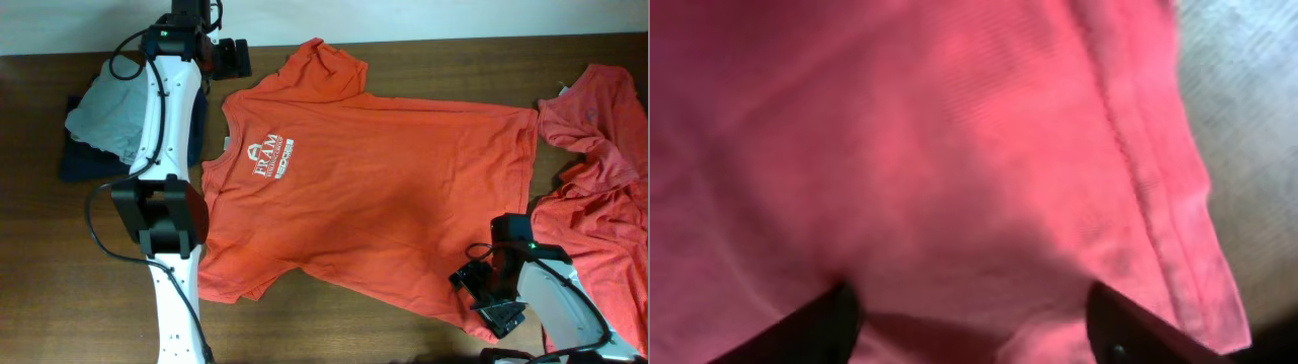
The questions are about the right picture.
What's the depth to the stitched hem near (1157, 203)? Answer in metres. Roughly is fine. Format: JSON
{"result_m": 0.08}
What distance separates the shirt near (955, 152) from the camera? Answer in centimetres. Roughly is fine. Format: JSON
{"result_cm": 7}
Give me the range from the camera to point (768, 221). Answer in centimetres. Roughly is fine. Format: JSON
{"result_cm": 8}
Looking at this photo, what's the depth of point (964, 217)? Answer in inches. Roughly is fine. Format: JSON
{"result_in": 3}
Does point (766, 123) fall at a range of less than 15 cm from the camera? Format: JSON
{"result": true}
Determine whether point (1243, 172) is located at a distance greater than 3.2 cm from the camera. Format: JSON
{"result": true}
